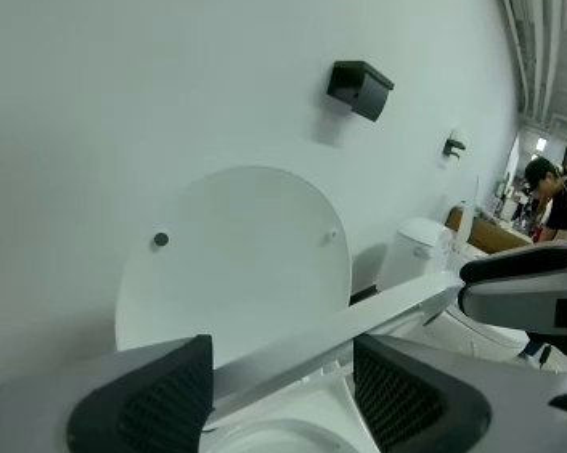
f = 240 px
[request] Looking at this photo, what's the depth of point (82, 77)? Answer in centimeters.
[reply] 29.8 cm.
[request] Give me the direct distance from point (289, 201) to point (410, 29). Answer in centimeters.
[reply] 91.7 cm.
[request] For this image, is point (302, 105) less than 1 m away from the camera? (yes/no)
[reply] Yes.
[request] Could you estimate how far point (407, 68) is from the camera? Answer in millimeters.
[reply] 774 mm.
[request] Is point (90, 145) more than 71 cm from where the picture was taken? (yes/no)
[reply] No.
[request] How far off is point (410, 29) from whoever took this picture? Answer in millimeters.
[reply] 692 mm.
